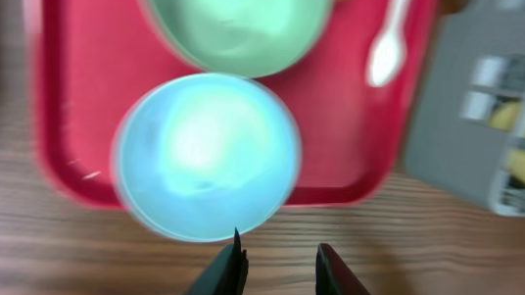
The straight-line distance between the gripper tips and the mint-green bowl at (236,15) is 20.0 cm.
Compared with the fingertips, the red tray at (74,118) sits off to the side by 14.5 cm to the left.
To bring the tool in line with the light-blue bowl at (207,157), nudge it left.
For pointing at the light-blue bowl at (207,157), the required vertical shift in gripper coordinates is down.
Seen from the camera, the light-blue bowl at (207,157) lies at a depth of 24.8 cm.
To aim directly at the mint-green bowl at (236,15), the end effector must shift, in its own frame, up.
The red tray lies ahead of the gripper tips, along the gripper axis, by 13.9 cm.
